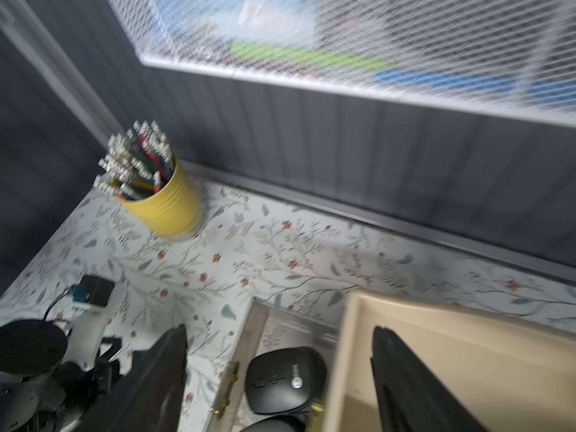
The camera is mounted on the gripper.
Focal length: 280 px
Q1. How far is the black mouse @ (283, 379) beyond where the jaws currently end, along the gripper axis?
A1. 125 millimetres in the pointing direction.

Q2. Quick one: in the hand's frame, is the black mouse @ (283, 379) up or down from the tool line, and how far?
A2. Move the gripper 229 millimetres down.

